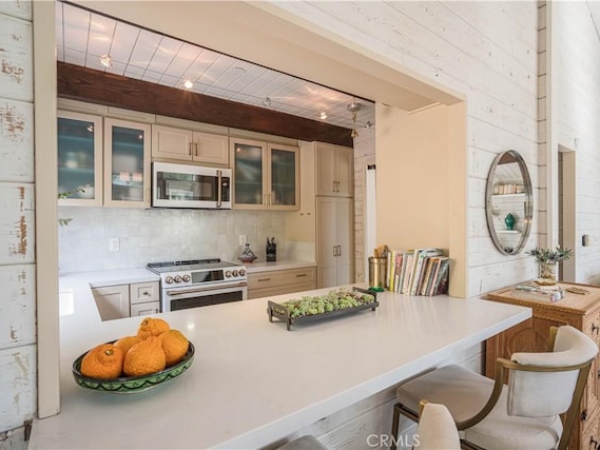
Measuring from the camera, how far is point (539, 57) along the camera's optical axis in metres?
2.60

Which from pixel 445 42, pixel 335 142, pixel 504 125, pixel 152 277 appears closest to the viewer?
pixel 445 42

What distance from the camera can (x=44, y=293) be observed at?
0.69 metres

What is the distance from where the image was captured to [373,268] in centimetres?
204

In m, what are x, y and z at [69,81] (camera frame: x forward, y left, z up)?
(2.44, 1.74, 1.08)

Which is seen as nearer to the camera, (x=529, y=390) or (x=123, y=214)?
(x=529, y=390)

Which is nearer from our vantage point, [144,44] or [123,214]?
[144,44]

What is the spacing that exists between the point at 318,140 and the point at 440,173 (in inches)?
84.8

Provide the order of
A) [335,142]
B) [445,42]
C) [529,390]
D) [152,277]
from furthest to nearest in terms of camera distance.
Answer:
[335,142] → [152,277] → [445,42] → [529,390]

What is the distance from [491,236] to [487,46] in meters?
1.17

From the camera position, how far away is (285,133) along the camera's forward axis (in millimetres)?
3622

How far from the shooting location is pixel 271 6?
40.4 inches

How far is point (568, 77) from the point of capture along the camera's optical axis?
318 centimetres

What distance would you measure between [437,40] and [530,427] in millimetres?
1715

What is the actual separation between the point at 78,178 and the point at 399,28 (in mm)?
2633

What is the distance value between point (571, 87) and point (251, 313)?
145 inches

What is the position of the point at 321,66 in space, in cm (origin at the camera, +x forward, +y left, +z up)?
(145, -9, 69)

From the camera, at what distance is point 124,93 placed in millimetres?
2669

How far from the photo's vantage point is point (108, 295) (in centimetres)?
259

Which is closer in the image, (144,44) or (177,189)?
(144,44)

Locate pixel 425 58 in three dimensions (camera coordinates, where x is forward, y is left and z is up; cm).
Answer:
(164, -61, 81)

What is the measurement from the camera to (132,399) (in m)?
0.78

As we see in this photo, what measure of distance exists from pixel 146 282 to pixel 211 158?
1.39 m
